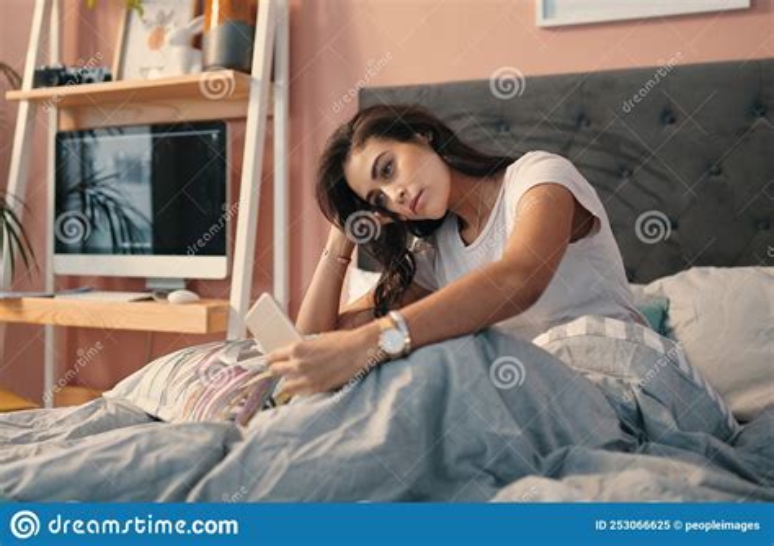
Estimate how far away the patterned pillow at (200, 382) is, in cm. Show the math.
Opposite edges: (104, 393), (267, 400)
Physical size ≈ 20.9 cm
Size in the image = √((267 − 104)² + (400 − 393)²) = 163 px
Focal length ≈ 880 px
Distance from the camera = focal length × physical size ÷ size in the image = 880 × 20.9 ÷ 163 = 112.8 cm
